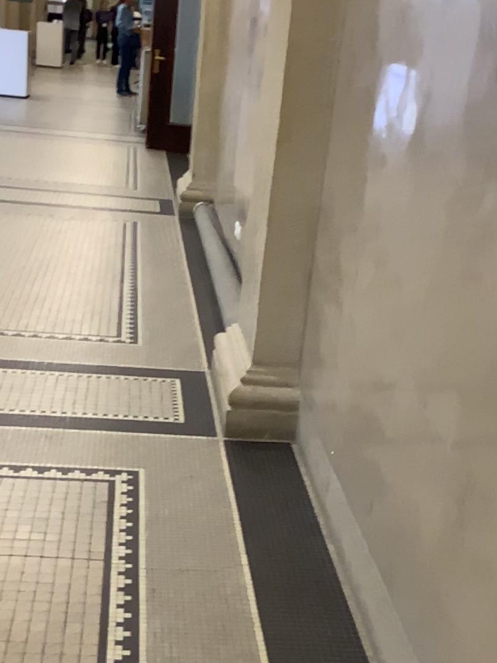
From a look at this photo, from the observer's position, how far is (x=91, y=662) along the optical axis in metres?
2.31

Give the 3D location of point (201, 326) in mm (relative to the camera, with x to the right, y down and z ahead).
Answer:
(-234, -22, 4810)

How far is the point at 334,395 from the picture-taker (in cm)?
312

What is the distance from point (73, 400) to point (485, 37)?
2376mm

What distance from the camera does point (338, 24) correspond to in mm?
3228

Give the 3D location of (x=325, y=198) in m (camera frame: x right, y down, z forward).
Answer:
(0.26, -0.46, 3.39)

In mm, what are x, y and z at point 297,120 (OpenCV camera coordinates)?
(171, -738, 3447)

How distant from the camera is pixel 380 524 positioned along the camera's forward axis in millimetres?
2517

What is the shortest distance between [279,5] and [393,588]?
202 cm

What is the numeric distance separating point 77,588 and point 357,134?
5.11ft

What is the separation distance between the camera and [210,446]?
3598mm

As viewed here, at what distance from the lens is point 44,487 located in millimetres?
3155

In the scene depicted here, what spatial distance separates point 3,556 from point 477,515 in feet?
4.76

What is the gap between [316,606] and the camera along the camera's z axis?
265 centimetres

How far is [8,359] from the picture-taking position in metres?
4.22

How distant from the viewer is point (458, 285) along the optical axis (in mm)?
2055
